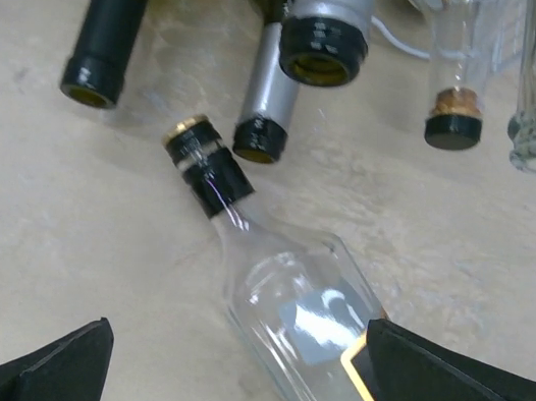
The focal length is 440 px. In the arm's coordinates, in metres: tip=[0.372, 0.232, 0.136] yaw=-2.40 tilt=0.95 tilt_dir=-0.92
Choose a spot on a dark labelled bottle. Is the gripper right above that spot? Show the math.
Dark labelled bottle: pixel (326, 24)
Where the gripper would land: (215, 320)
Gap right in the picture ~ 0.023 m
Gap up in the picture ~ 0.092 m
Picture right, in the arm's axes = (cos(yaw), sin(yaw)) = (cos(-2.40), sin(-2.40)) = (-0.737, -0.675)
Picture up, in the arm's axes = (-sin(yaw), cos(yaw)) = (0.675, -0.737)
Move = gap right * picture right + gap up * picture up = 0.023 * (-0.737, -0.675) + 0.092 * (0.675, -0.737) = (0.045, -0.083) m
Goal = tip + move = (0.372, 0.232) + (0.045, -0.083) = (0.417, 0.149) m
Distance to move = sqrt(0.045**2 + (-0.083)**2) = 0.094 m
Lined up (within 0.02 m)? 0.094 >= 0.02, so no
